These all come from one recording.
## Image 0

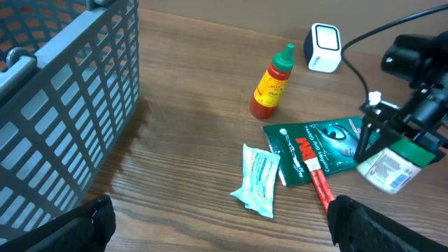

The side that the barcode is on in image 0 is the right.
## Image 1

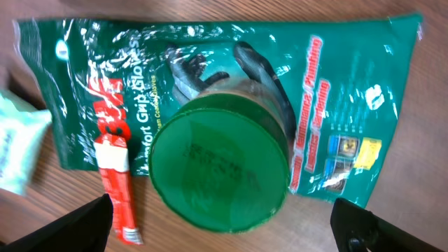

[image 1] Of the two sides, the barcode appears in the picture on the left.
